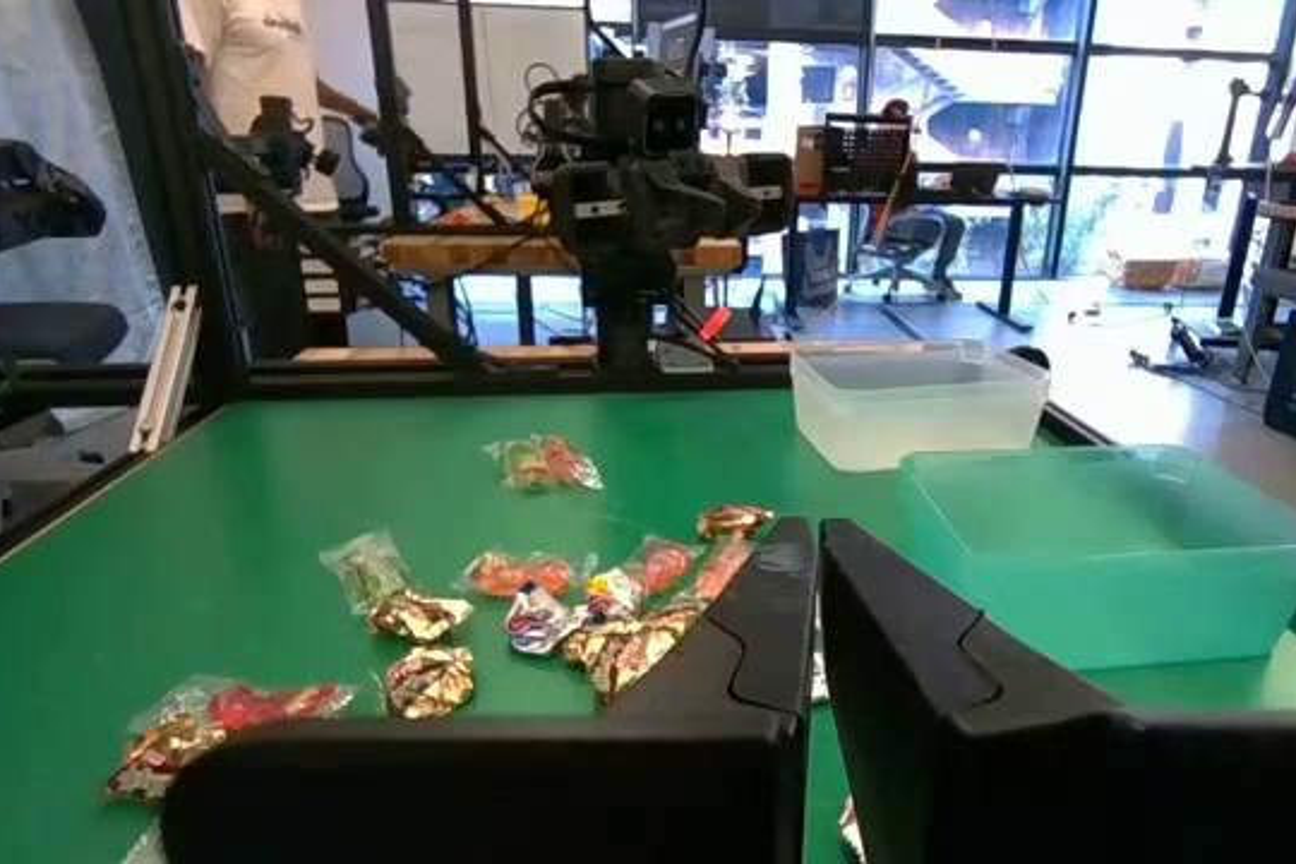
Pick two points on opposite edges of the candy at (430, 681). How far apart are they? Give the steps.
Physical span ≈ 3.4 cm
Endpoints: (385, 685), (471, 679)
Span in the image = √((471 − 385)² + (685 − 679)²) = 86 px
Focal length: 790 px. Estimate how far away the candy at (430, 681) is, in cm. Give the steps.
Distance = focal length × physical span / span in the image = 790 × 3.4 / 86 = 31.2 cm
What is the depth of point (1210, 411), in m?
3.216
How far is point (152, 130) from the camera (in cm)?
60.8
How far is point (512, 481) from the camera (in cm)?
54.6
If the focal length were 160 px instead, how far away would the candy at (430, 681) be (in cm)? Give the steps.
Distance = focal length × physical span / span in the image = 160 × 3.4 / 86 = 6.3 cm
